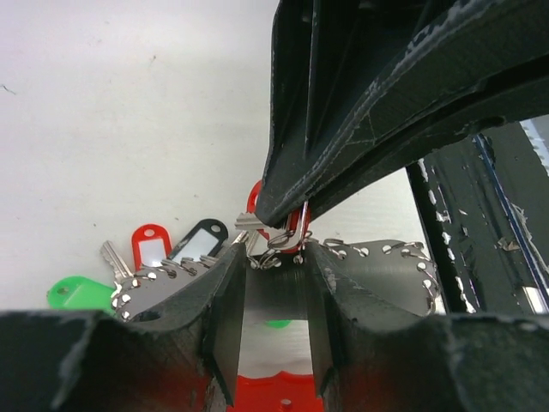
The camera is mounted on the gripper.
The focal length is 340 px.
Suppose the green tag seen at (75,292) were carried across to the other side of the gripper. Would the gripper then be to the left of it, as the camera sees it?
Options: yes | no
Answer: yes
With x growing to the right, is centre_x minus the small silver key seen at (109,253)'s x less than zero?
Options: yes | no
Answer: no
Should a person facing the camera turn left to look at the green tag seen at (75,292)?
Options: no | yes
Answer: no
